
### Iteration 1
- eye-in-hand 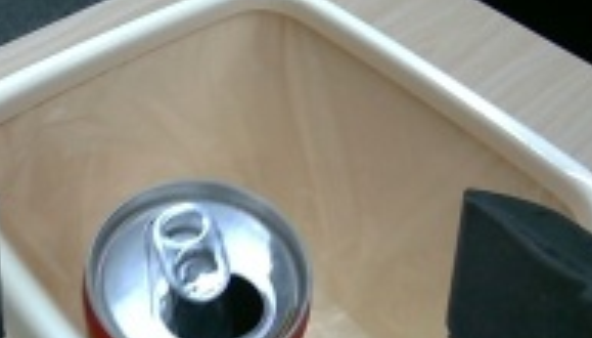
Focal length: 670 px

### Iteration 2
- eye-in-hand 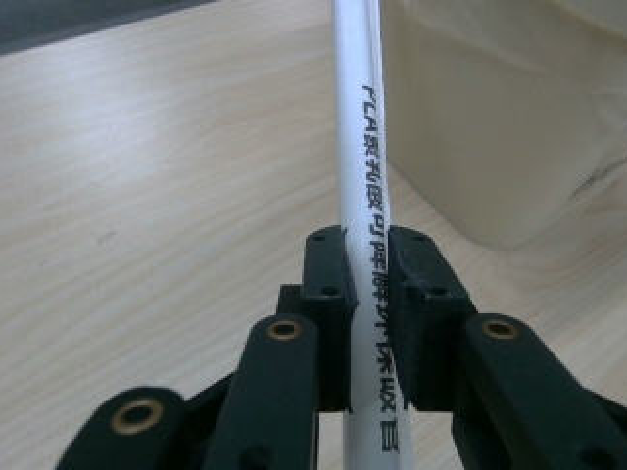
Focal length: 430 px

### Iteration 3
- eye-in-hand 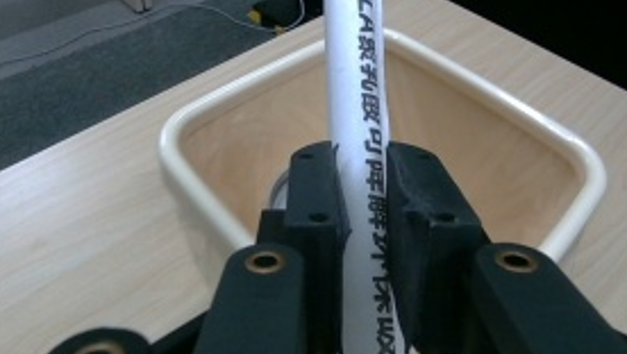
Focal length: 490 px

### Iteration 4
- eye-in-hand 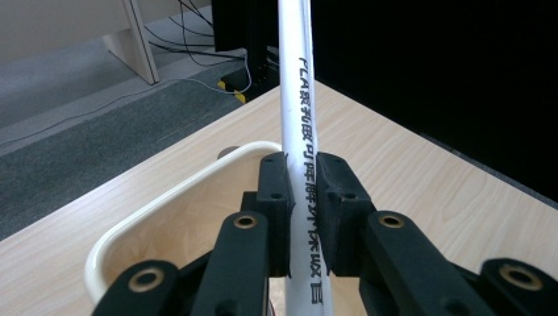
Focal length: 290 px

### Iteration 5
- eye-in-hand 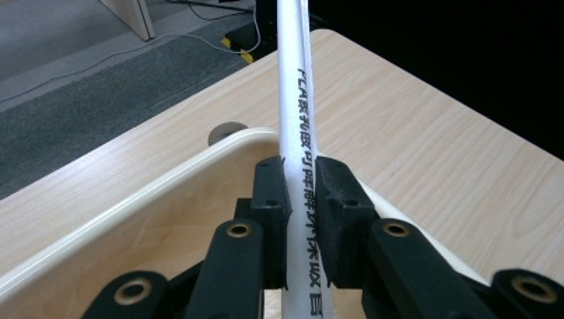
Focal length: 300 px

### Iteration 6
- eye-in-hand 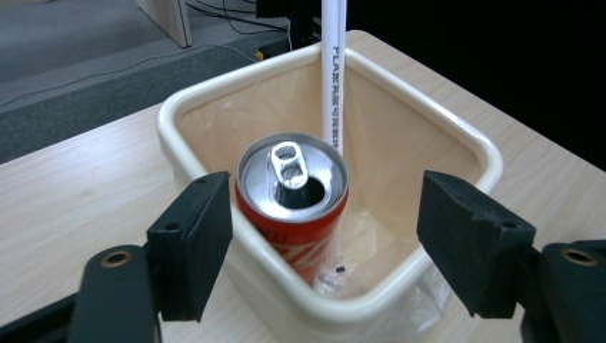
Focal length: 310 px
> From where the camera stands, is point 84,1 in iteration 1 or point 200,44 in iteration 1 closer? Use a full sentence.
Of point 200,44 in iteration 1 and point 84,1 in iteration 1, the one nearer the lens is point 200,44 in iteration 1.
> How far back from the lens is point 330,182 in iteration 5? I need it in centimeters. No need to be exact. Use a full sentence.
Point 330,182 in iteration 5 has a depth from the camera of 9 centimetres.
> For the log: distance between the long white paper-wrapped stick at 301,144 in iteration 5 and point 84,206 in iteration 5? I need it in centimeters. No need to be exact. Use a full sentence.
The Euclidean distance from the long white paper-wrapped stick at 301,144 in iteration 5 to point 84,206 in iteration 5 measures 26 centimetres.
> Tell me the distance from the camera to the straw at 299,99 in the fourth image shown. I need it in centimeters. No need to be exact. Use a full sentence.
The straw at 299,99 in the fourth image shown lies at roughly 12 centimetres from the camera.
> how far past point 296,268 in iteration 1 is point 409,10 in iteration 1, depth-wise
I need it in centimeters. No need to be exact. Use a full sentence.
Compared with point 296,268 in iteration 1, point 409,10 in iteration 1 is farther from the lens by 35 centimetres.
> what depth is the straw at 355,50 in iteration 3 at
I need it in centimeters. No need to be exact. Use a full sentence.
The image puts the straw at 355,50 in iteration 3 at a depth of 12 centimetres.
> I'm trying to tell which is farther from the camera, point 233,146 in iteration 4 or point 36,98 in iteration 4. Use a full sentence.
Of the two, point 233,146 in iteration 4 and point 36,98 in iteration 4, the farther is point 36,98 in iteration 4.
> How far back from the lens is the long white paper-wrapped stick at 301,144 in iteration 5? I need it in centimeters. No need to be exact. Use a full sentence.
The z-distance from the camera to the long white paper-wrapped stick at 301,144 in iteration 5 is 11 centimetres.
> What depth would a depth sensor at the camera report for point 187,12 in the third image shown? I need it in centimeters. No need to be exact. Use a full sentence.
The scene depth at point 187,12 in the third image shown is 166 centimetres.
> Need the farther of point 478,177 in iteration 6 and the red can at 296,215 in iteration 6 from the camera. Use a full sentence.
Between point 478,177 in iteration 6 and the red can at 296,215 in iteration 6, the one lying at greater depth is point 478,177 in iteration 6.
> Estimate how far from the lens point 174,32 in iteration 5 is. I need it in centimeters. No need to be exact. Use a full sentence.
Point 174,32 in iteration 5 has a depth from the camera of 151 centimetres.
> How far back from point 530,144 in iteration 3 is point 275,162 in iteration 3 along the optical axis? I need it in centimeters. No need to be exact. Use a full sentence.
How much farther point 275,162 in iteration 3 is than point 530,144 in iteration 3 from the camera: 4 centimetres.
